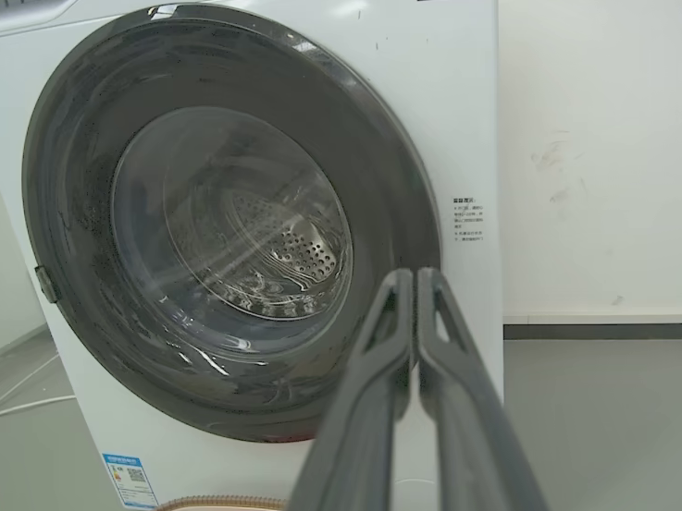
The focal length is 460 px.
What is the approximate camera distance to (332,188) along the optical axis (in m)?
0.504

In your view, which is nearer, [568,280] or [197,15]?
[197,15]

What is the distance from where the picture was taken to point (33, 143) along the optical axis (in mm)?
530

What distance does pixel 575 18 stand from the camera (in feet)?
2.799

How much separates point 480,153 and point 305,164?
185 mm

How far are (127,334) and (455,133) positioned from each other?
462mm

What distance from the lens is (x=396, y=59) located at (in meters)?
0.419

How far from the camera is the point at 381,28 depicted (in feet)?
1.361

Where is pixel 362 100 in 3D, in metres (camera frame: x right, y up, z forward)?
(0.018, 0.133, 0.395)

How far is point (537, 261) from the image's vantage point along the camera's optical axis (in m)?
1.050

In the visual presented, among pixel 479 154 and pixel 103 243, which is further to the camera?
pixel 103 243

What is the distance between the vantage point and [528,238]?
1.037 metres

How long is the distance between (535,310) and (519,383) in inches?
8.69

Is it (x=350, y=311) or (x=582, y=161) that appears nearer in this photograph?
(x=350, y=311)

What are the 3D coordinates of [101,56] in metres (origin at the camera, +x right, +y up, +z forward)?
(-0.228, 0.191, 0.469)

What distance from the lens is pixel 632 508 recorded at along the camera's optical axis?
0.632m

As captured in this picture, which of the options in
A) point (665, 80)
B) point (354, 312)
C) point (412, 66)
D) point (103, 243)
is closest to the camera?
point (412, 66)

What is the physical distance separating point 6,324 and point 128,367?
1002 millimetres

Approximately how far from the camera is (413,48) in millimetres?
411

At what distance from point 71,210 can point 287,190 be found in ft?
0.818

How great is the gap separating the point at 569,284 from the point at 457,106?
0.794 metres

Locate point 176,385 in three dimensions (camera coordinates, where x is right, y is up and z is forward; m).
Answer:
(-0.202, -0.162, 0.597)

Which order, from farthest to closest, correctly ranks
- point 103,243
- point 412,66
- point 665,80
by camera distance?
point 665,80 > point 103,243 > point 412,66
